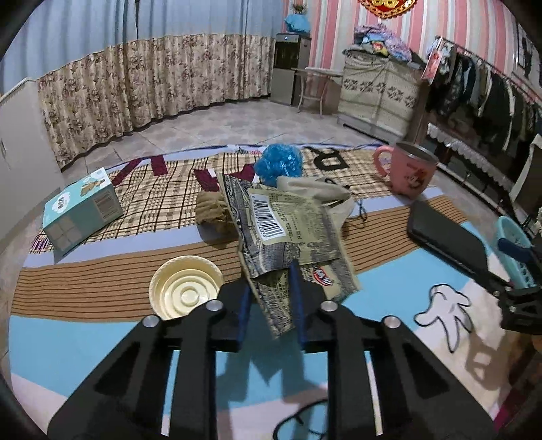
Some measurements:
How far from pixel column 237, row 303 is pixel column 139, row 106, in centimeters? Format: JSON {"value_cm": 224.6}
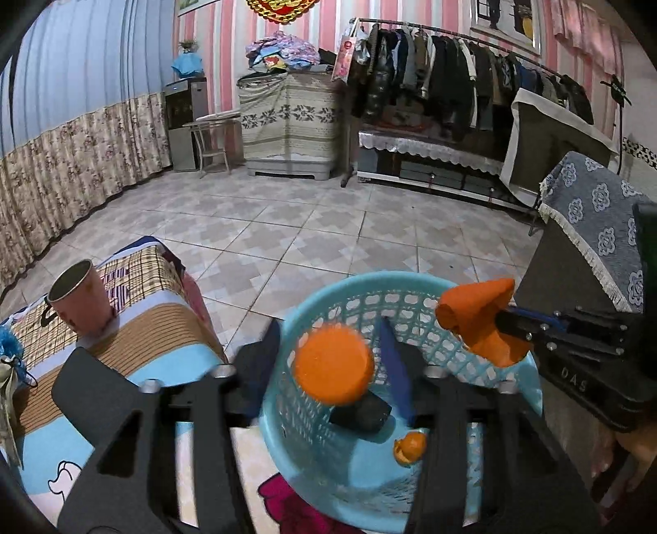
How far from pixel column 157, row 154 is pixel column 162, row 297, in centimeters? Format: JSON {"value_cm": 281.7}
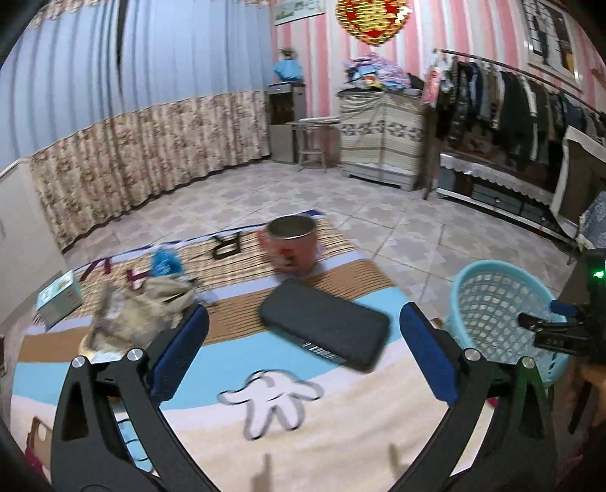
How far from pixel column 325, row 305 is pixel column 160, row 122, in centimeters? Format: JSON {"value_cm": 244.4}
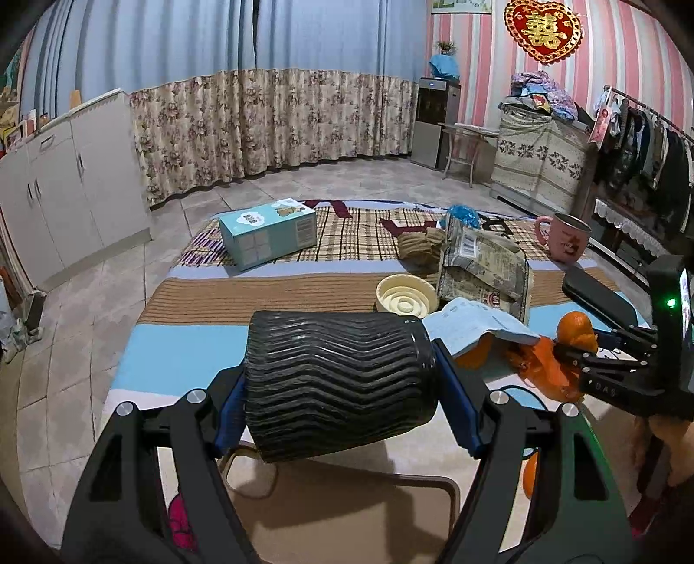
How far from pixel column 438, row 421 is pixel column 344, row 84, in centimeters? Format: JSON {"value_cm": 272.0}
